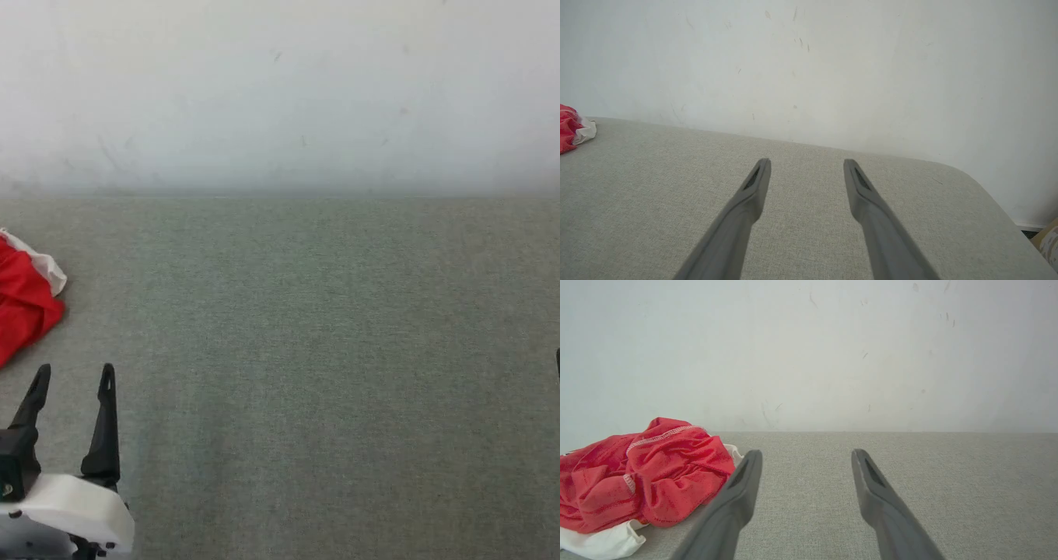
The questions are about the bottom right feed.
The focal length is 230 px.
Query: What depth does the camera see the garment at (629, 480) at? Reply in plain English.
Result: Looks like 221 millimetres.
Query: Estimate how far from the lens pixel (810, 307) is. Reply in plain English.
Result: I'd estimate 473 millimetres.
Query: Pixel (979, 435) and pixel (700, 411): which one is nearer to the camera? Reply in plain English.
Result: Pixel (979, 435).
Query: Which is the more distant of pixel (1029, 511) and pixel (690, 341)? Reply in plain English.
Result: Pixel (690, 341) lies farther out.
